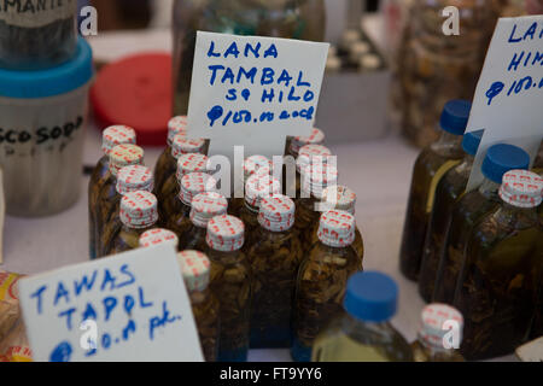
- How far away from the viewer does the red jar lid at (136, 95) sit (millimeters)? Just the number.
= 1054
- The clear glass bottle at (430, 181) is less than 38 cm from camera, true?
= No.
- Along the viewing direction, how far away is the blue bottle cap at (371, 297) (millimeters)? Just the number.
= 630
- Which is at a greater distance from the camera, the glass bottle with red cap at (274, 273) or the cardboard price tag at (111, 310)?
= glass bottle with red cap
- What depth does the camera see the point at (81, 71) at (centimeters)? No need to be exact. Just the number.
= 88
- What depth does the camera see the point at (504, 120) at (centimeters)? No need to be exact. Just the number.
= 79
